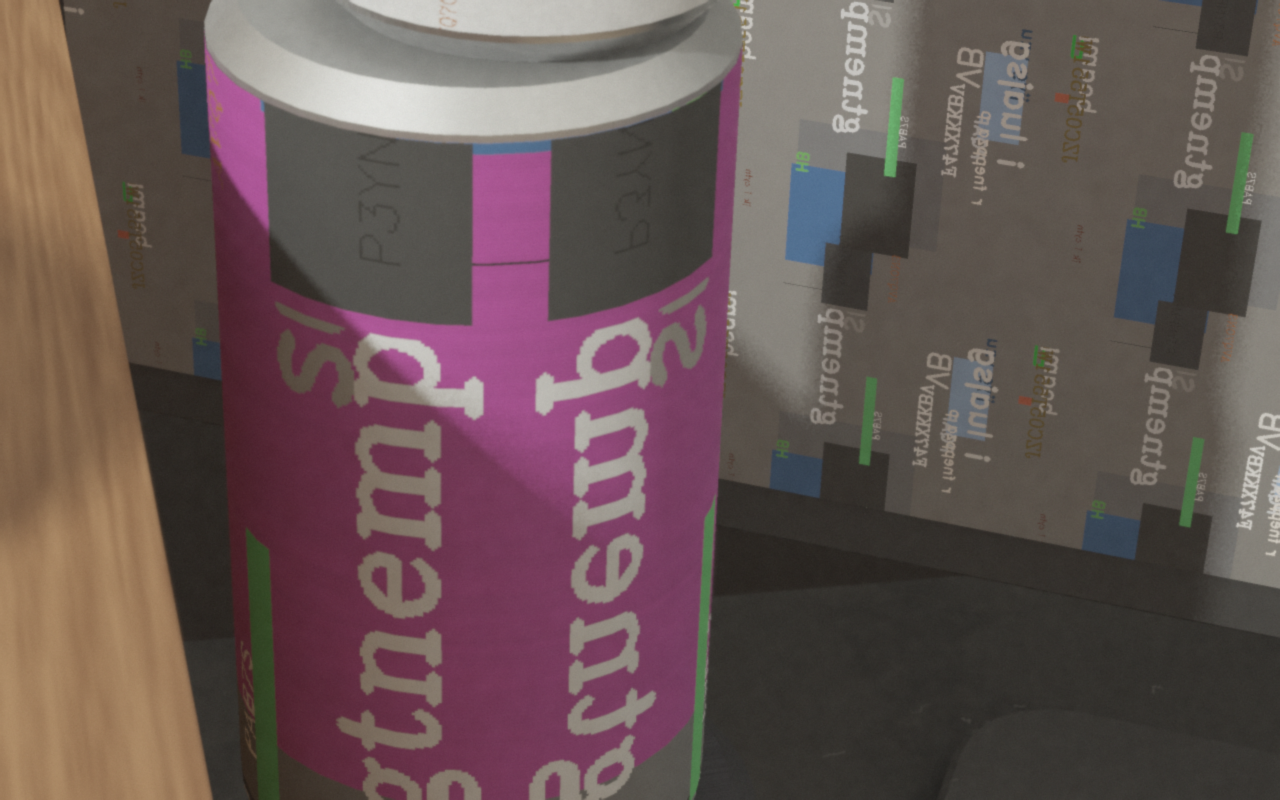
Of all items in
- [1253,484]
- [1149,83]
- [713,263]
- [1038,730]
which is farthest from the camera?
[1038,730]

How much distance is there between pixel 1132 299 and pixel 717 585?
42.7cm

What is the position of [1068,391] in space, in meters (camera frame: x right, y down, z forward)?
(0.078, -0.002, 0.504)

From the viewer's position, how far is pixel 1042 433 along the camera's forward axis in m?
0.510

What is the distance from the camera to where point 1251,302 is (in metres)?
0.485

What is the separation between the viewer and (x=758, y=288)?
1.686 feet

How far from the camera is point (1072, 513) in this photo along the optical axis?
0.517 meters

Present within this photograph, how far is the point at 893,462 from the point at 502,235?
0.704 feet

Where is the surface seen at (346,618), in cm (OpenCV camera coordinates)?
(-3.7, 2.8, 35.2)

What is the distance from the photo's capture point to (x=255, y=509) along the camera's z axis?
356 millimetres

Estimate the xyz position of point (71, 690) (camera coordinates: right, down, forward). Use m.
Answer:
(-0.044, 0.023, 0.217)

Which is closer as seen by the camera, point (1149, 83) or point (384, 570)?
point (384, 570)

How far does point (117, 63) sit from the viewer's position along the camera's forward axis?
0.533m

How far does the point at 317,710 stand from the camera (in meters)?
0.363

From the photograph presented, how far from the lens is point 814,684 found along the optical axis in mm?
667

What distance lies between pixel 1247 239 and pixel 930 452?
7.5 centimetres

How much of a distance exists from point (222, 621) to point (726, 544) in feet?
0.535

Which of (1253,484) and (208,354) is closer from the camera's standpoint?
(1253,484)

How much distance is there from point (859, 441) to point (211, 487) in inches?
14.59

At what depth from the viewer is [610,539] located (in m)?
0.349

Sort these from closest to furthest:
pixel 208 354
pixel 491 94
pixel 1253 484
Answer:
pixel 491 94
pixel 1253 484
pixel 208 354

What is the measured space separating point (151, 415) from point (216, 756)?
0.716 ft
